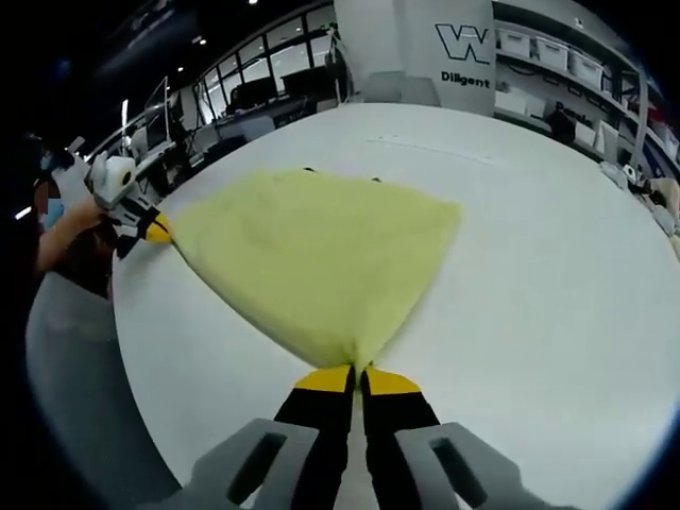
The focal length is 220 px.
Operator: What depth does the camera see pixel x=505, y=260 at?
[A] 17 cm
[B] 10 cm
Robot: [A]
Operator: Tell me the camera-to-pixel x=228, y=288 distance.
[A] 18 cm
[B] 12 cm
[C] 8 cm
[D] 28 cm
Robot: [A]
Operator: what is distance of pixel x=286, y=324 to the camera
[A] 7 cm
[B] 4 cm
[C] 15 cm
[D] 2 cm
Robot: [C]
